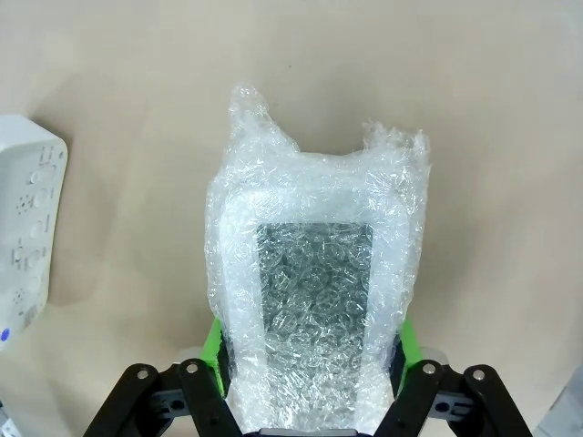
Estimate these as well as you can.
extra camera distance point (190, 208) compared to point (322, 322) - 50 mm.
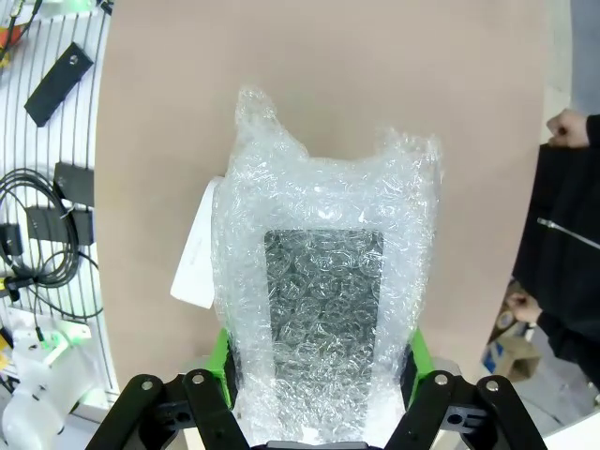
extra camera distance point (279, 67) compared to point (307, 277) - 243 mm.
